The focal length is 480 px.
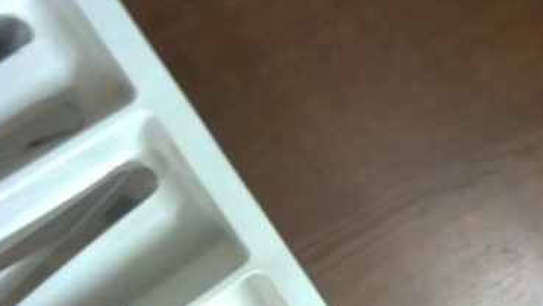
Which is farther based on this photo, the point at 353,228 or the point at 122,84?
the point at 353,228

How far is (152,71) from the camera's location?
254mm

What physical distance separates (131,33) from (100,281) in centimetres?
14.6

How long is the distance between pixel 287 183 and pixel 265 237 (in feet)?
0.19

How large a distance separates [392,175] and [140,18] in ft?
0.61

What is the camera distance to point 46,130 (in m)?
0.29

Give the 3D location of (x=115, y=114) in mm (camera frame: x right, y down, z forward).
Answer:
(-77, -19, 254)

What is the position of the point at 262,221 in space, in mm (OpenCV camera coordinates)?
(-4, 37, 260)

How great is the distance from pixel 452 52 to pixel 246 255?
0.20 meters

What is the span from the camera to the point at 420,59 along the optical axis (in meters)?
0.32

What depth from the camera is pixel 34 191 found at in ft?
0.90

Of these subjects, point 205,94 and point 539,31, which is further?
point 539,31

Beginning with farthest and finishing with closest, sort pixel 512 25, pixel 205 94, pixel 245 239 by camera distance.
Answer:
pixel 512 25, pixel 205 94, pixel 245 239

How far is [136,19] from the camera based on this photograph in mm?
300

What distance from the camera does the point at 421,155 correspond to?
317mm

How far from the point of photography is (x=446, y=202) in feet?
1.04

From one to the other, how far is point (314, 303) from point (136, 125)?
0.444 feet

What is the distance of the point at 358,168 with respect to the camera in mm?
312

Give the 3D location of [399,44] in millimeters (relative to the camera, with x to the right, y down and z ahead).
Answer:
(87, -73, 316)

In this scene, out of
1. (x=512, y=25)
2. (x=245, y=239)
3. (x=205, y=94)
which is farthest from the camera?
(x=512, y=25)

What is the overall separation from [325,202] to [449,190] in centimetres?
8.8

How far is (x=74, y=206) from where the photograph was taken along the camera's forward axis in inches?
11.60

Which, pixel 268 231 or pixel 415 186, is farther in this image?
pixel 415 186
